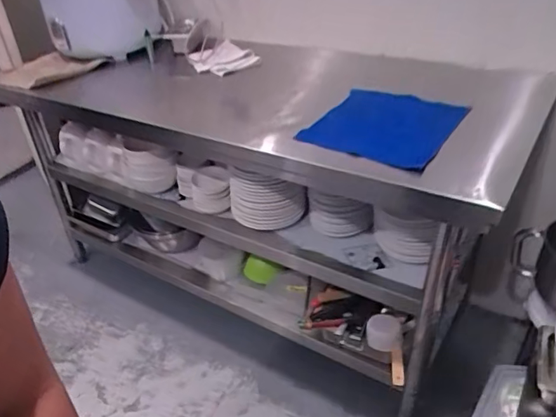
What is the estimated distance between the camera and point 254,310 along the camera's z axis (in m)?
1.472

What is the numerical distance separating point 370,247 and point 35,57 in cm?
126.0

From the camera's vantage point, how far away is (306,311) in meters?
1.371

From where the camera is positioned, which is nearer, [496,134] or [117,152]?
[496,134]

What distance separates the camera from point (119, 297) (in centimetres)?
179.4

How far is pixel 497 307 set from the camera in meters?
1.591

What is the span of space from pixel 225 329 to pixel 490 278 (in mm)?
817

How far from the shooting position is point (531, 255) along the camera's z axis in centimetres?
107.7

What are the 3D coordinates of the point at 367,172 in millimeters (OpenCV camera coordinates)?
(162, -65, 926)

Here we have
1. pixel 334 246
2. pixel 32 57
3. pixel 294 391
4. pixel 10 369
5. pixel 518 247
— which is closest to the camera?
pixel 10 369

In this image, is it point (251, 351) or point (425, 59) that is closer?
point (425, 59)

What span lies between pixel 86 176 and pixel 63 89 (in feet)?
1.047

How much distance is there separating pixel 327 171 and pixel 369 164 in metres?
0.078

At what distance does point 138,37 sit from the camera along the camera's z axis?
1565mm

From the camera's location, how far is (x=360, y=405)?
137.1 cm

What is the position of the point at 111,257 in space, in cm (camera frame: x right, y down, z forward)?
(-66.0, 19.3, 185.2)

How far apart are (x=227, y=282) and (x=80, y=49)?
35.62 inches

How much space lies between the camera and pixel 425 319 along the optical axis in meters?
1.111

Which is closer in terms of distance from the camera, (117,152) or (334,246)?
(334,246)

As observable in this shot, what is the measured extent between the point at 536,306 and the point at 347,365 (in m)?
0.489

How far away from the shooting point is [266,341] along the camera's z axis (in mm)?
1526

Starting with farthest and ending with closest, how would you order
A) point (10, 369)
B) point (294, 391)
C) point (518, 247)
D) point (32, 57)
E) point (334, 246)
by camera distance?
point (32, 57), point (294, 391), point (334, 246), point (518, 247), point (10, 369)

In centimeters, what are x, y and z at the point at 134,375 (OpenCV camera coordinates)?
(-46.2, 53.8, 149.4)
